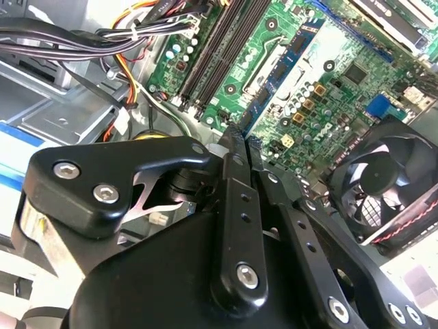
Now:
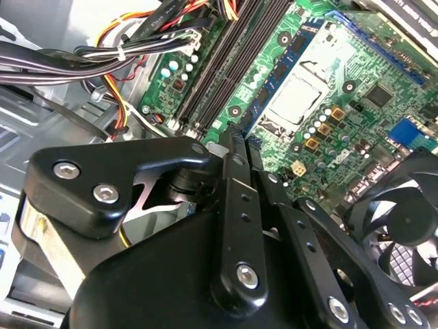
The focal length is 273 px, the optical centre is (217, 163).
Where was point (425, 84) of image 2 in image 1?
[394, 62]
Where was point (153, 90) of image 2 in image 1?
[159, 71]
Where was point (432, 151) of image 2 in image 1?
[403, 120]
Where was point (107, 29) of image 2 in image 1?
[121, 16]
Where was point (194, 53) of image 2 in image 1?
[193, 36]
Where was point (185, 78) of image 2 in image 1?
[187, 59]
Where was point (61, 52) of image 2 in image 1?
[86, 33]
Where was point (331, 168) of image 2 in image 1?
[317, 141]
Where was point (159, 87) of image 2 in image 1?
[164, 68]
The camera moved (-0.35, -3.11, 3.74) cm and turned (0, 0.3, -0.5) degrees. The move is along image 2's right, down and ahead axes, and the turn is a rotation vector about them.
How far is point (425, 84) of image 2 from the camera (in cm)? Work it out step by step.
Match in image 1: (394, 62)
Lens distortion: small
With the camera's turn undone = (394, 62) rotated by (0, -0.3, 0.5) degrees = (393, 64)
Disparity in x = 393 − 425 = -32 px
Pixels from centre = 393 − 217 = 176 px
Depth = (focal length × move right − pixels from centre × move ahead) / disparity = (273 × (-0.35) − 176 × 3.74) / (-32) = (-95.55 − 658.24) / (-32) = -753.79 / (-32) = 23.6 cm
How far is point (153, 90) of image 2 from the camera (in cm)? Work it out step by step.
Match in image 1: (159, 71)
Lens distortion: small
With the camera's turn undone = (159, 71) rotated by (0, -0.3, 0.5) degrees = (158, 70)
Disparity in y = 70 − 90 = -20 px
Pixels from centre = 70 − 163 = -93 px
Depth = (focal length × move down − pixels from centre × move ahead) / disparity = (273 × (-3.11) − (-93) × 3.74) / (-20) = (-849.03 − (-347.82)) / (-20) = -501.21 / (-20) = 25.1 cm
